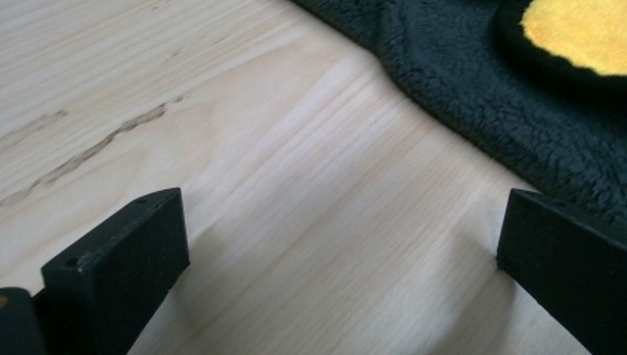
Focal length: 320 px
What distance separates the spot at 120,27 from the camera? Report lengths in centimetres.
approx. 14.3 cm
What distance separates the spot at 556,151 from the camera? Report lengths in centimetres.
approx. 10.2 cm
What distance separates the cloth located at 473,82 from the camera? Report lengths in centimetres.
approx. 11.7 cm
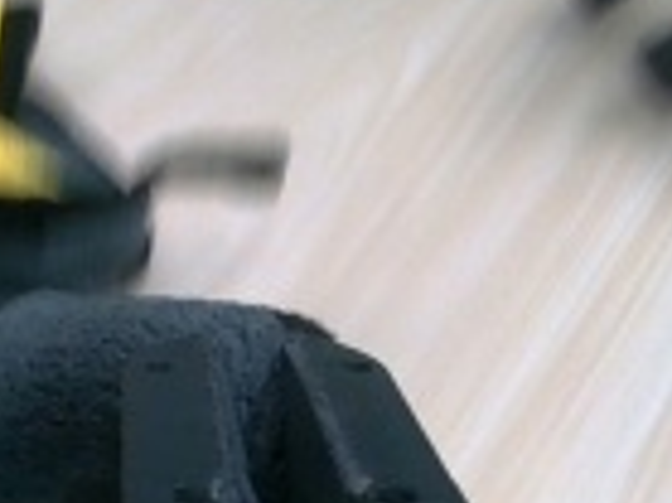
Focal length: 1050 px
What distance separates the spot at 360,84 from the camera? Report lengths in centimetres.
approx. 38.4 cm
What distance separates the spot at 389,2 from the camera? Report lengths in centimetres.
approx. 43.0 cm
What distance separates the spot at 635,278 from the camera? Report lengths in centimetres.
approx. 32.5 cm
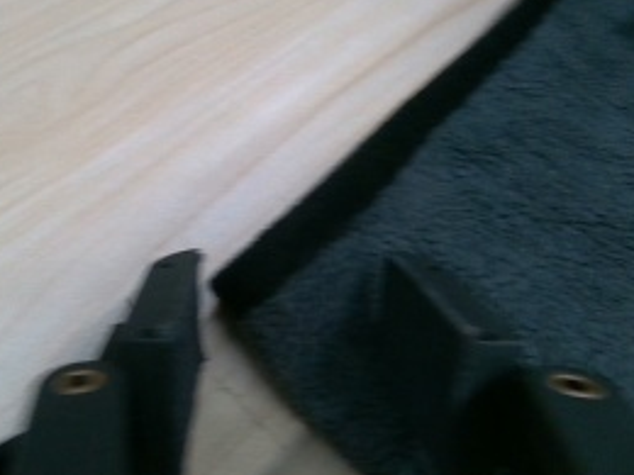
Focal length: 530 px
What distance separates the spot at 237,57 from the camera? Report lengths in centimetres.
approx. 15.5 cm
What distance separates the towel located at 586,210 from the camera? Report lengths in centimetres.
approx. 12.1 cm
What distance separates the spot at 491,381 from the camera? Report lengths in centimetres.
approx. 7.2 cm
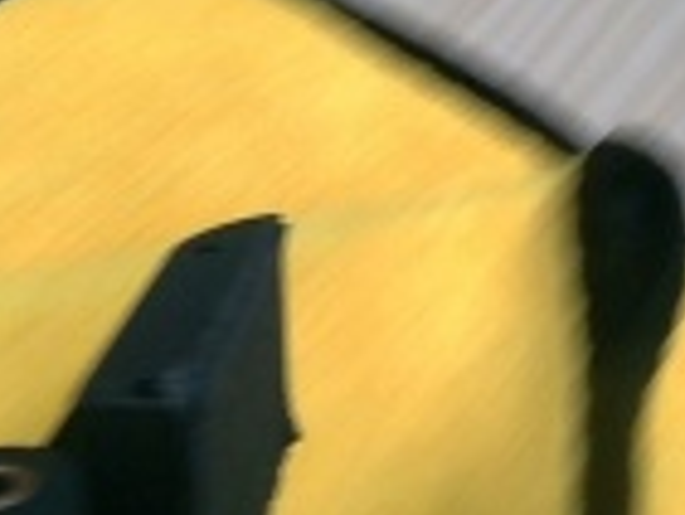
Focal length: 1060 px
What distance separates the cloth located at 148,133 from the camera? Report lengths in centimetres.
approx. 20.4 cm
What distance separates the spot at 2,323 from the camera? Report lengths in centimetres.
approx. 17.4 cm
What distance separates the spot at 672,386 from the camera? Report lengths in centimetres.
approx. 19.4 cm
